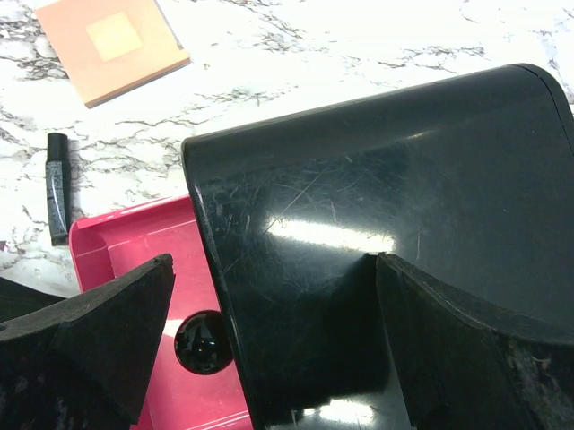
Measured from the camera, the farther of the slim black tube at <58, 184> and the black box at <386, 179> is the slim black tube.
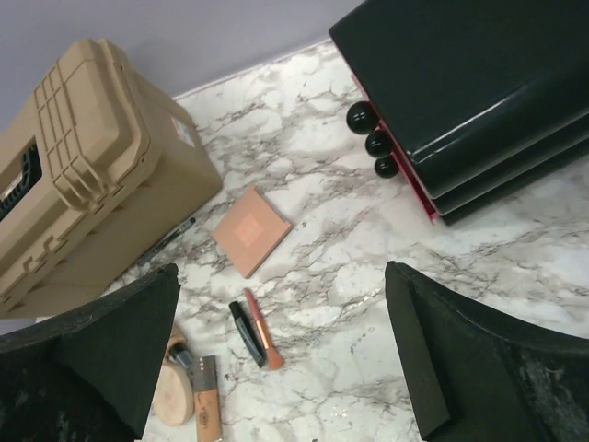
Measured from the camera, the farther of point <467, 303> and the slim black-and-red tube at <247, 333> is the slim black-and-red tube at <247, 333>.
